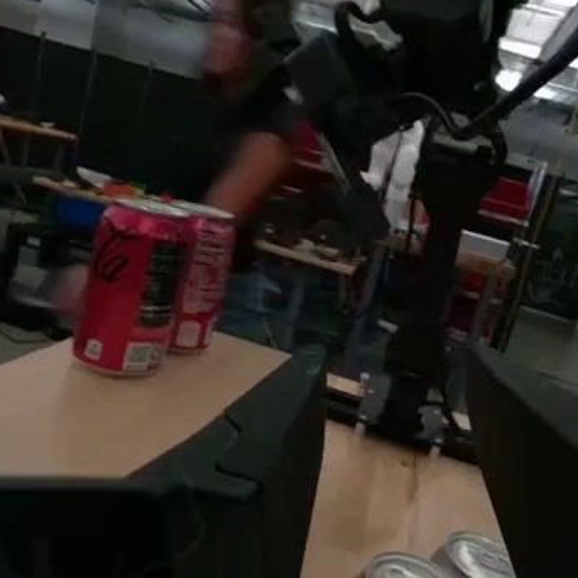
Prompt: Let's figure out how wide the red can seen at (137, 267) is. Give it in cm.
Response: 6.2 centimeters

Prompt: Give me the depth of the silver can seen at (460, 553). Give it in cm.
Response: 34.6 centimeters

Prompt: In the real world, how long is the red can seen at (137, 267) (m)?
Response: 0.128 meters

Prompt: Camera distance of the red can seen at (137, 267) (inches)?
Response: 14.9 inches

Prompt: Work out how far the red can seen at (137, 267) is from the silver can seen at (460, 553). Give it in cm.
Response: 28.6 centimeters

